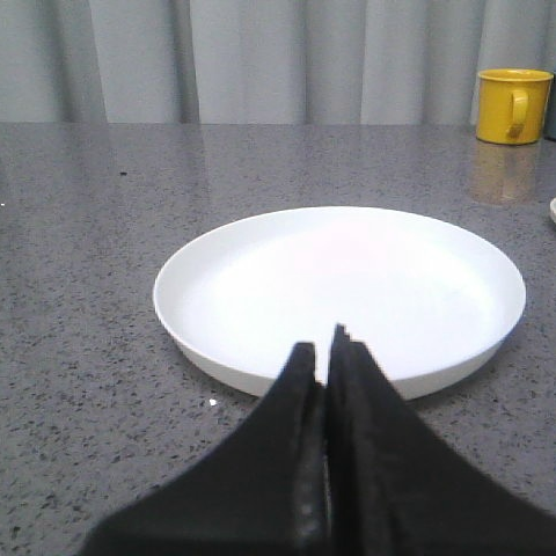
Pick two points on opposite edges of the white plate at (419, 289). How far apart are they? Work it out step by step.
Actual size: about 17.2 cm
Opposite edges: (154, 297), (523, 305)
Apparent size = sqrt((523 - 154)^2 + (305 - 297)^2) = 369 px
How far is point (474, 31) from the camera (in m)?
0.669
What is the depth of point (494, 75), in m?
0.632
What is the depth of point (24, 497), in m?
0.188
